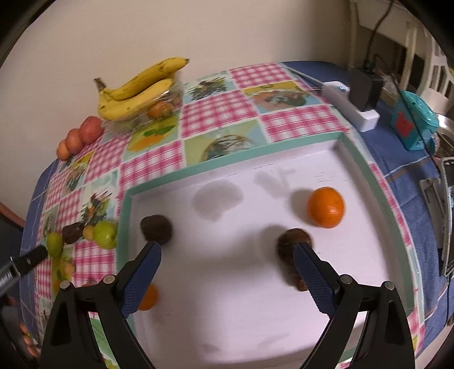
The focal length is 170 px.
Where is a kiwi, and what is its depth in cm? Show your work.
Pixel: (156, 228)
Opposite edges: (153, 214), (161, 245)
Size in the image = √((161 - 153)² + (245 - 214)²) = 32 px
Real size ≈ 3.3 cm
Depth = focal length × real size / size in the image = 170 × 3.3 / 32 = 17.5 cm
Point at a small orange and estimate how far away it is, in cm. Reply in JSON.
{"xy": [325, 203], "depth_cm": 13.7}
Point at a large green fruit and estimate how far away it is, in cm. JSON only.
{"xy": [104, 231], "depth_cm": 17.9}
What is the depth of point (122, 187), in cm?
24.8
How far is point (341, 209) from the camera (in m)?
0.134
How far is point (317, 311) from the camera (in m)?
0.120
